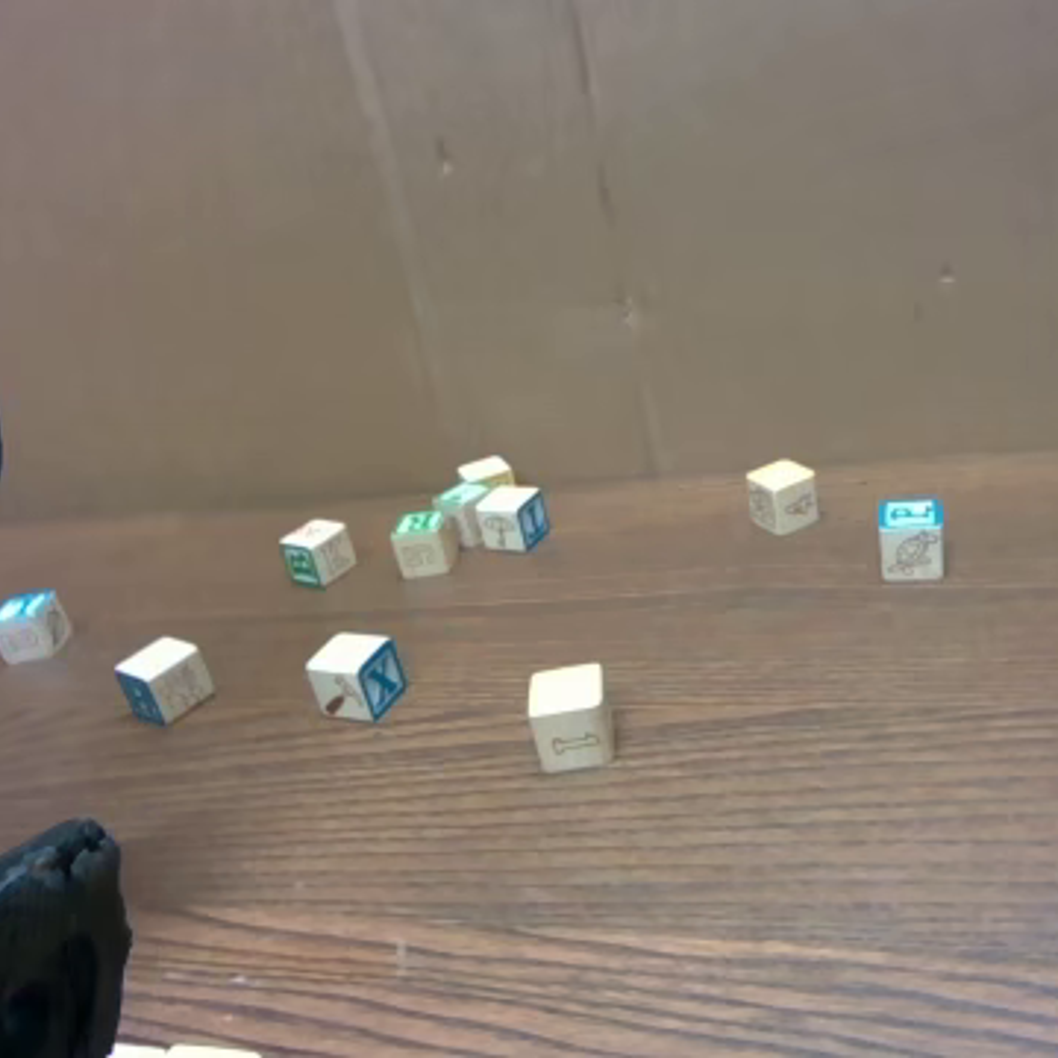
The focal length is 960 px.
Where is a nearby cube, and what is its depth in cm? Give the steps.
Location: (568, 715)
Opposite edges: (561, 667), (578, 768)
Span in the image = √((578 - 561)² + (768 - 667)²) = 102 px
Actual span ≈ 4.2 cm
Depth = focal length · actual span / span in the image = 960 · 4.2 / 102 = 39.5 cm
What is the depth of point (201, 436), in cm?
73.9
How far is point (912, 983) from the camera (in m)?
0.283
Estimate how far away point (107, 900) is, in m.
0.091
